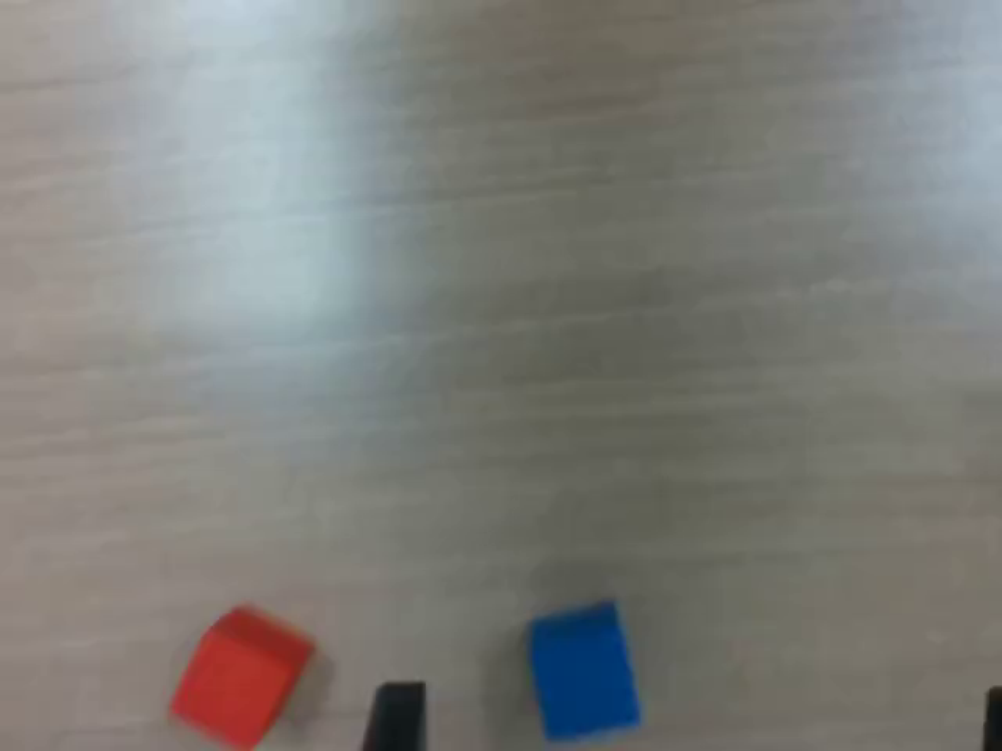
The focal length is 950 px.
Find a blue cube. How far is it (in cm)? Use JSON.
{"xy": [580, 656], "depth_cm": 25.0}
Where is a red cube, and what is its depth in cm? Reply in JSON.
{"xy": [248, 664], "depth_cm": 25.6}
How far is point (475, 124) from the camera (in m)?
0.275
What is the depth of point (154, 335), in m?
0.282
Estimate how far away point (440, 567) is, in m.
0.278
